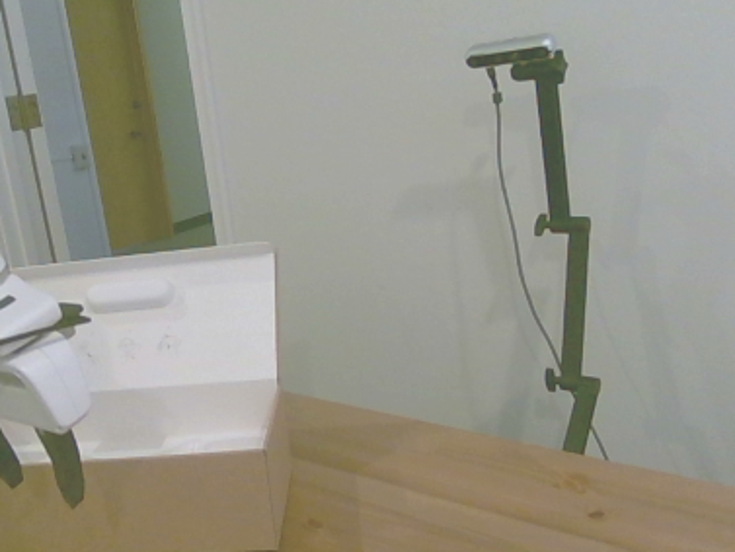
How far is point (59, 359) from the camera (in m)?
0.604
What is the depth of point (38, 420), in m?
0.626
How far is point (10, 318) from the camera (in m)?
0.589
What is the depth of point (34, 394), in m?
0.610
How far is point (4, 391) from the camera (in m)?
0.635
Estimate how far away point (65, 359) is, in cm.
60.8
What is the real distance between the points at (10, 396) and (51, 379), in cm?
6.0
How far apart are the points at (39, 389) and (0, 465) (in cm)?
17.4
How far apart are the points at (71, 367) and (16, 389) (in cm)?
5.2
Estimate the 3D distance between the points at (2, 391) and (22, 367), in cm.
6.3
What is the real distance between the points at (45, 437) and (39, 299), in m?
0.122
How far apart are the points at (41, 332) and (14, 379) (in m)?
0.053
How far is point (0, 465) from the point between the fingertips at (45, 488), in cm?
4.9
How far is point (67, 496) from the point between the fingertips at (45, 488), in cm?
5.2
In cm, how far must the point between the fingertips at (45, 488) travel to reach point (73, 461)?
6.7
